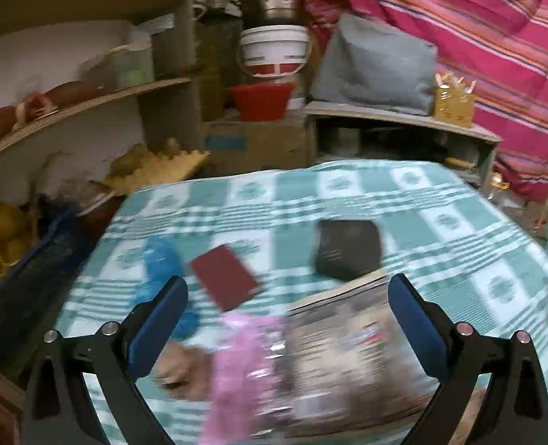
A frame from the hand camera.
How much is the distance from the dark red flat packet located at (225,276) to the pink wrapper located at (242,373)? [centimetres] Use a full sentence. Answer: The segment joining the dark red flat packet located at (225,276) and the pink wrapper located at (242,373) has a length of 11.7 centimetres.
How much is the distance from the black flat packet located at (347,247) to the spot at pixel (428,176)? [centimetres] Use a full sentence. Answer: The segment joining the black flat packet located at (347,247) and the spot at pixel (428,176) has a length of 34.0 centimetres.
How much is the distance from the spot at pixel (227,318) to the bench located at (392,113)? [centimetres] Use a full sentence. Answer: The segment joining the spot at pixel (227,318) and the bench located at (392,113) has a length of 83.1 centimetres.
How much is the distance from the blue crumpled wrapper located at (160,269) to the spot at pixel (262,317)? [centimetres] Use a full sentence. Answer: The segment joining the blue crumpled wrapper located at (160,269) and the spot at pixel (262,317) has a length of 11.8 centimetres.
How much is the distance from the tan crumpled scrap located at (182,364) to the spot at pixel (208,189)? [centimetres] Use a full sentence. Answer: The segment joining the tan crumpled scrap located at (182,364) and the spot at pixel (208,189) has a length of 32.7 centimetres.
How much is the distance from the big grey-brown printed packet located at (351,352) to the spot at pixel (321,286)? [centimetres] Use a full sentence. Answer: The segment joining the big grey-brown printed packet located at (351,352) and the spot at pixel (321,286) has a length of 11.2 centimetres.
